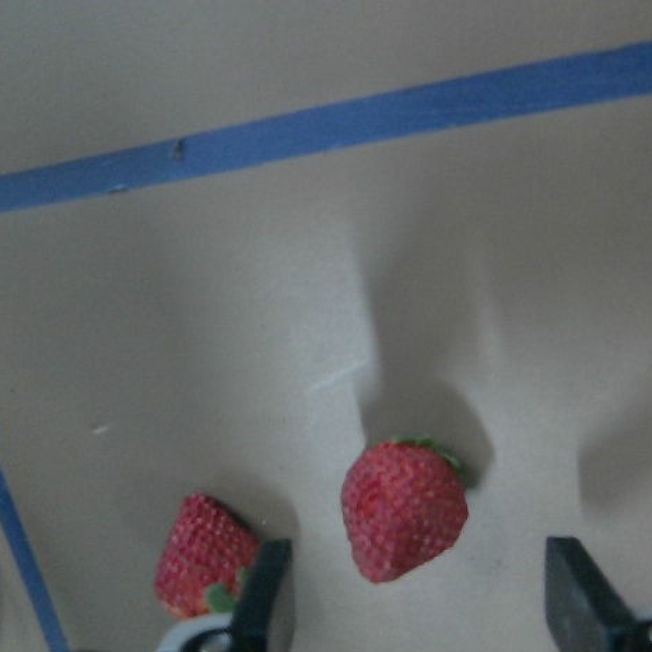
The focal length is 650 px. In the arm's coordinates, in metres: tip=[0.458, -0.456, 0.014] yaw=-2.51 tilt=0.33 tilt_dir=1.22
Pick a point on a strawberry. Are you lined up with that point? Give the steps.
Strawberry: at (405, 511)
Going straight down, the gripper lands at: (417, 571)
Offset right in the image ~ -0.002 m
Offset up in the image ~ 0.020 m
Image right, in the arm's axes = (cos(yaw), sin(yaw)) = (cos(-2.51), sin(-2.51)) = (-0.807, -0.590)
Image up, in the arm's axes = (-sin(yaw), cos(yaw)) = (0.590, -0.807)
Move = offset right * image right + offset up * image up = -0.002 * (-0.807, -0.590) + 0.020 * (0.590, -0.807) = (0.013, -0.015) m
New position = tip + move = (0.458, -0.456) + (0.013, -0.015) = (0.471, -0.471) m
Length of the move = sqrt(0.013**2 + (-0.015)**2) = 0.01985 m
Lined up (within 0.02 m)? 0.01985 < 0.02, so yes
